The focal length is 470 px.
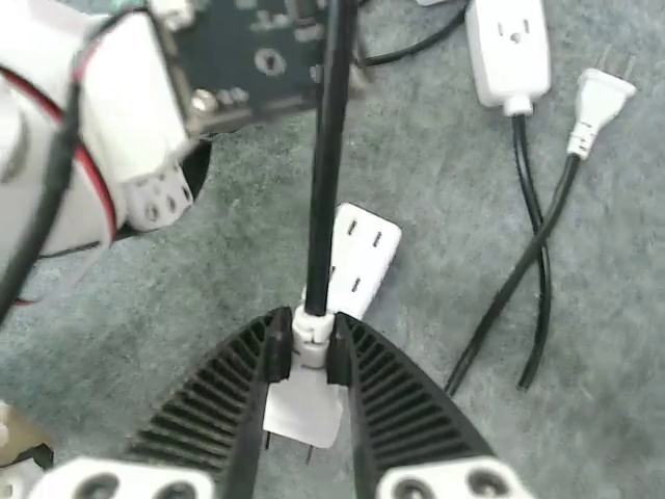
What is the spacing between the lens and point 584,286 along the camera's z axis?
0.231 metres

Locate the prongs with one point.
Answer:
[267, 439]

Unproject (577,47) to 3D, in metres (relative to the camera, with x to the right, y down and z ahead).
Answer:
(0.132, -0.105, 0.251)

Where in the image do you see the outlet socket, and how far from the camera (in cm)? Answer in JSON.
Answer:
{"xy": [358, 261], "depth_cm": 21.9}

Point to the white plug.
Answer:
[303, 399]

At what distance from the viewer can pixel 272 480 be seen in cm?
22.4

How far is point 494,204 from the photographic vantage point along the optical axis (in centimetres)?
24.2

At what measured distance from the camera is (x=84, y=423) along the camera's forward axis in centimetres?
22.4

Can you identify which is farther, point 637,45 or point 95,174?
point 637,45

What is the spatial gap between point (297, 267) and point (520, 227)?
114mm

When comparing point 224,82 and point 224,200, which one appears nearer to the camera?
point 224,82

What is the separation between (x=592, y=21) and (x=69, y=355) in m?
0.319

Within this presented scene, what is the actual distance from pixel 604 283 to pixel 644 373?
0.046 meters

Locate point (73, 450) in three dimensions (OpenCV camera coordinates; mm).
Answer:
(-120, 97, 223)

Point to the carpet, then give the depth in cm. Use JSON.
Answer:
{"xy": [582, 313], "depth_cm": 22.9}

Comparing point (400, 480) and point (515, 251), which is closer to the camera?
point (400, 480)

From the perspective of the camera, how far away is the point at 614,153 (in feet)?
0.788

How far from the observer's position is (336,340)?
121 millimetres

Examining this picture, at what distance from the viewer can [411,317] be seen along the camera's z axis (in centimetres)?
23.3

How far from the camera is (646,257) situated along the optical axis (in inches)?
9.14

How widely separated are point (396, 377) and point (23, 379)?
0.207 metres
